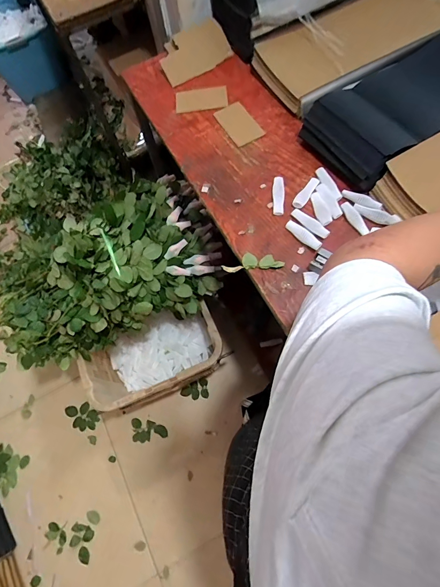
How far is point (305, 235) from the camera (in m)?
0.675
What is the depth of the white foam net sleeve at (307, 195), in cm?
72.1
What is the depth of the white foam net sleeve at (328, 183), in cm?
72.0
